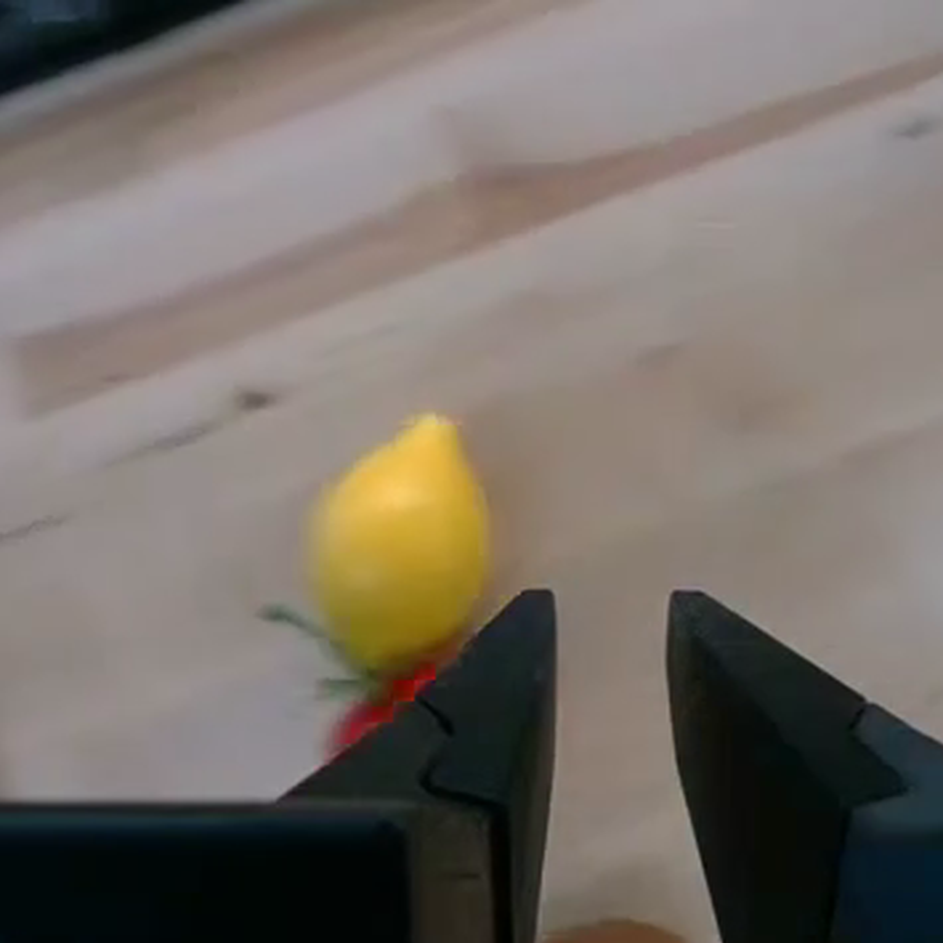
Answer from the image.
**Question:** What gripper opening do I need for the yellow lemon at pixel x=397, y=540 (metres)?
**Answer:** About 0.044 metres

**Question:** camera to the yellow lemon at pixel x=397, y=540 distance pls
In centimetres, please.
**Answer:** About 20.1 centimetres

